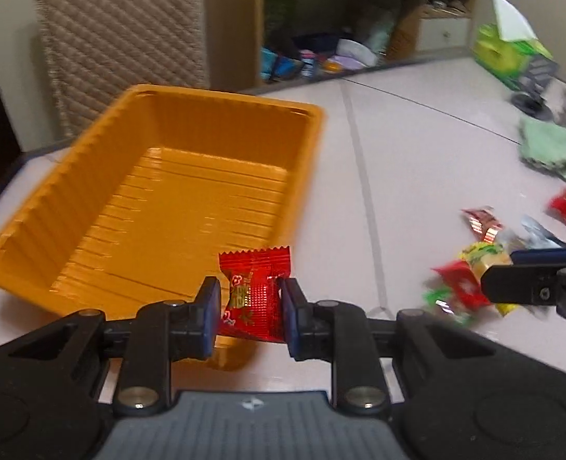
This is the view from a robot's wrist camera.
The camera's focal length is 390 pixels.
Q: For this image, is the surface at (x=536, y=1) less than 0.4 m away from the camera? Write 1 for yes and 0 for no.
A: 0
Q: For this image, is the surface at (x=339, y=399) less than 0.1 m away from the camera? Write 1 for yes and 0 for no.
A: 1
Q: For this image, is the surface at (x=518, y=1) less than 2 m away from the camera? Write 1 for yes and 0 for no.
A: 1
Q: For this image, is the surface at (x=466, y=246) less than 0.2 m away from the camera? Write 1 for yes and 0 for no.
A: 0
